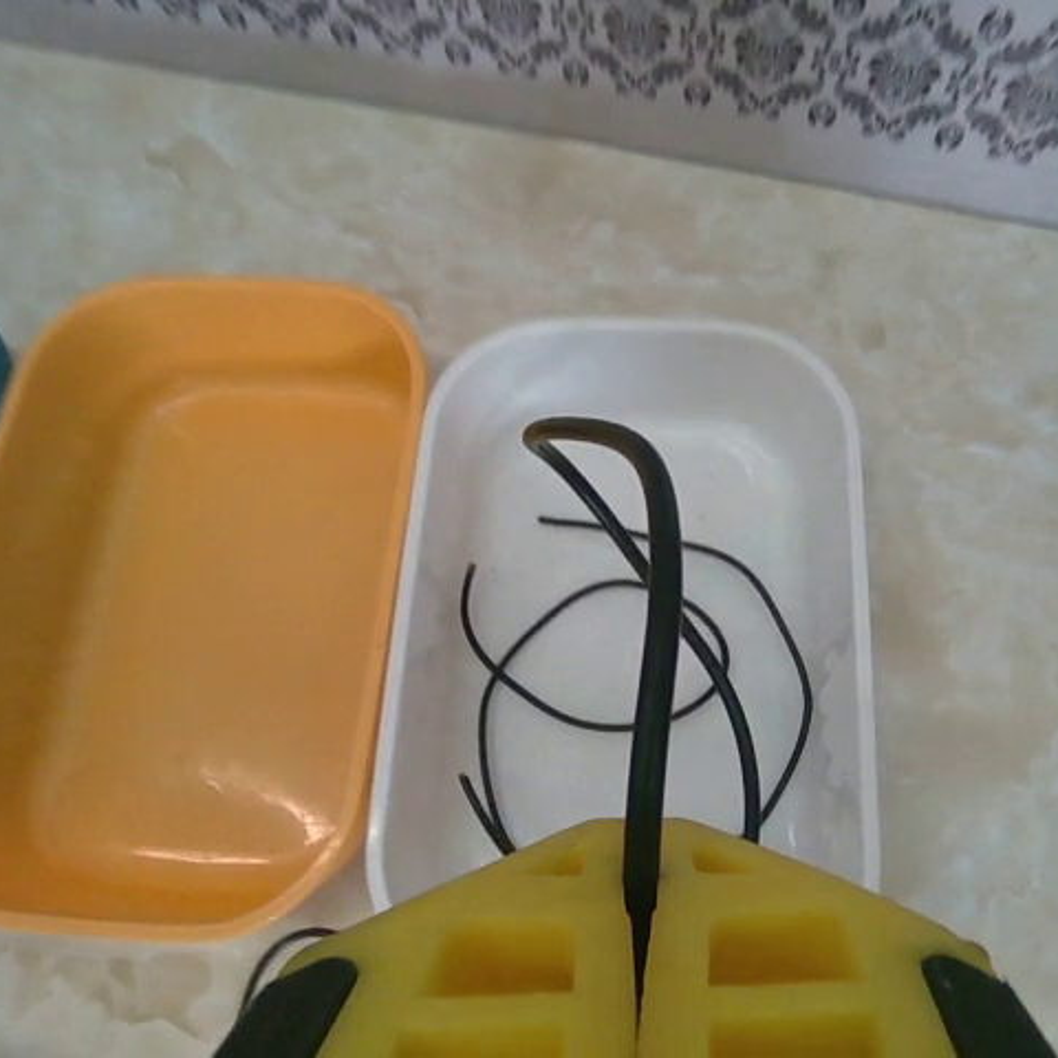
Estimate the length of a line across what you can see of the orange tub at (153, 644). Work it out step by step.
Real size ≈ 24.3 cm
Edge pixels: (110, 935), (207, 281)
Size in the image = √((207 - 110)² + (935 - 281)²) = 661 px
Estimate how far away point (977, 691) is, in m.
0.353
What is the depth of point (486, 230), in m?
0.435
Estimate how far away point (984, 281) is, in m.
0.419
